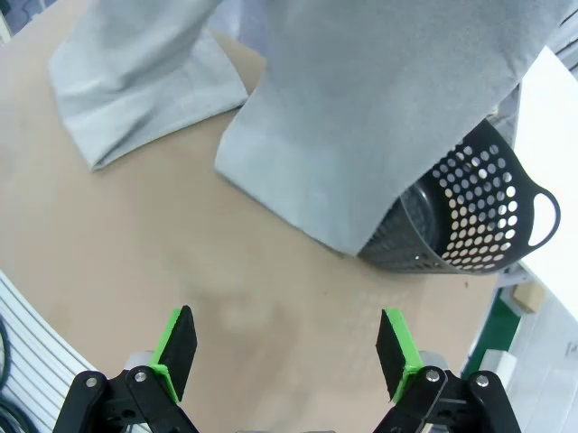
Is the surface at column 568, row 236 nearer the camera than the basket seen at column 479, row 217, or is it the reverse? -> The basket seen at column 479, row 217
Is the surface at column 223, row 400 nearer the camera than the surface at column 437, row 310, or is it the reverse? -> The surface at column 223, row 400
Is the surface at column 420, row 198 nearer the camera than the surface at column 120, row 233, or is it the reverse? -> The surface at column 120, row 233
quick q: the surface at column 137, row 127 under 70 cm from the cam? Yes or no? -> Yes
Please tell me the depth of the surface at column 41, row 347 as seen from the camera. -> 46 cm
